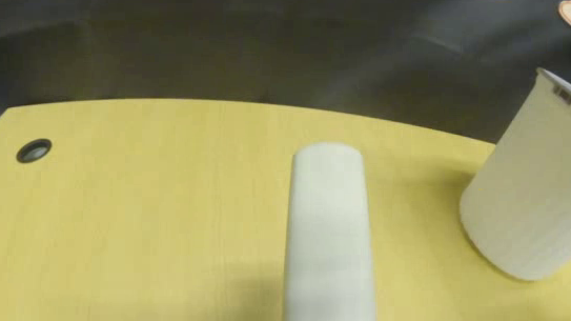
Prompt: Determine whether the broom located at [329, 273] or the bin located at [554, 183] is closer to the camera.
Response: The broom

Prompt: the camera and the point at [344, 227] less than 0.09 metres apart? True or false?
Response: False

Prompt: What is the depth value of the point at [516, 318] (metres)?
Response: 0.250 metres

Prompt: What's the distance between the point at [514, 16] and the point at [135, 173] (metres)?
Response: 0.605 metres

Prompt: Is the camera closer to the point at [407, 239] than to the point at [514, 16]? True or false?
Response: True

